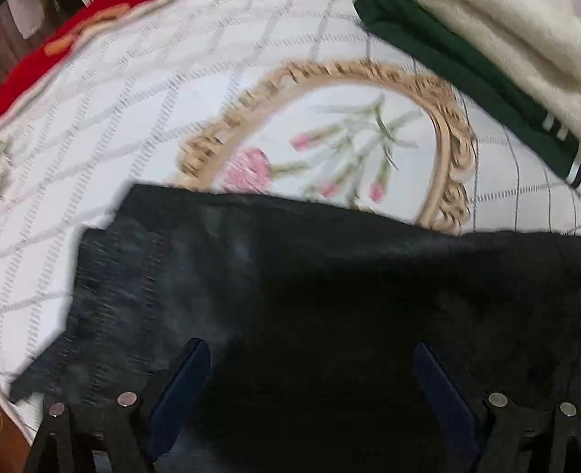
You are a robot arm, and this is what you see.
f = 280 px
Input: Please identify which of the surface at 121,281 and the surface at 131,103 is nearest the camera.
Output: the surface at 121,281
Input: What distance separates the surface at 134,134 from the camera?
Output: 22.6 cm
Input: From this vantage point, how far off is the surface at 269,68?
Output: 25.2 cm
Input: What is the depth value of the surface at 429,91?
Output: 25.6 cm
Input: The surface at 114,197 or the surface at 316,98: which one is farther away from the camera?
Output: the surface at 316,98
